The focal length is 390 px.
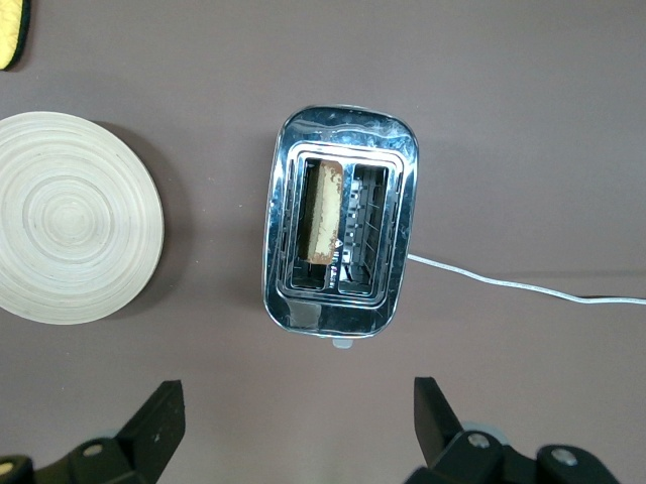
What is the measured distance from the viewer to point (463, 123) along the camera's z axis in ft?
1.877

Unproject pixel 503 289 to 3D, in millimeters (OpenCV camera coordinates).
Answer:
(280, 73, 612)

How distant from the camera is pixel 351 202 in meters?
0.513

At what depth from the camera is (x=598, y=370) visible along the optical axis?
0.635 meters

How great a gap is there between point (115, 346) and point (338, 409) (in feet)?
1.223

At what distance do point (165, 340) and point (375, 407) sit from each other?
0.358 m

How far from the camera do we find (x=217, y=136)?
0.570 m

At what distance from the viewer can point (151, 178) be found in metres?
0.577

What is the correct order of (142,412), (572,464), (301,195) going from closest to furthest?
(572,464) < (142,412) < (301,195)

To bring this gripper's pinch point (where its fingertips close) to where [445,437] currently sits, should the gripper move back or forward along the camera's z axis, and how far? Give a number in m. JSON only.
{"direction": "back", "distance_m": 0.050}

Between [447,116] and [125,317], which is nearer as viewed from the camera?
[447,116]

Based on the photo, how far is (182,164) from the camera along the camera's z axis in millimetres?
576

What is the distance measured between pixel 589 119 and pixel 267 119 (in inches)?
18.75

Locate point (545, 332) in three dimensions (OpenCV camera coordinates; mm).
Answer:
(354, 143, 624)

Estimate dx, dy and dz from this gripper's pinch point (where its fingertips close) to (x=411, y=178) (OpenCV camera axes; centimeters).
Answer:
(10.1, -12.8, 24.6)

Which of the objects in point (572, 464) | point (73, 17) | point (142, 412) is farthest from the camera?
point (73, 17)

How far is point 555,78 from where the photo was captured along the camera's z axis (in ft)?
1.853

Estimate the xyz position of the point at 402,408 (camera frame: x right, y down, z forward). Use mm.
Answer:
(126, 272, 640)

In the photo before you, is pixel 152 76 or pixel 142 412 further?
pixel 152 76

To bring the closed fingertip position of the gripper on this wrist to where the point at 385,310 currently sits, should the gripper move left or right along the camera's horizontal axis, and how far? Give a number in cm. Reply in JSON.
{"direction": "right", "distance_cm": 7.6}

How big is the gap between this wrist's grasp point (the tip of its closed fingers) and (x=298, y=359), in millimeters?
479

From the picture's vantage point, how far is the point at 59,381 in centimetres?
62.4

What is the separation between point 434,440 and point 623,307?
667mm

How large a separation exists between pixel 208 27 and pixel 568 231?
24.20 inches

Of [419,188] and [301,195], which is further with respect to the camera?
[419,188]

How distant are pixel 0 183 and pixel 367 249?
52.8 centimetres

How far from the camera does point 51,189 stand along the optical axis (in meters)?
0.564
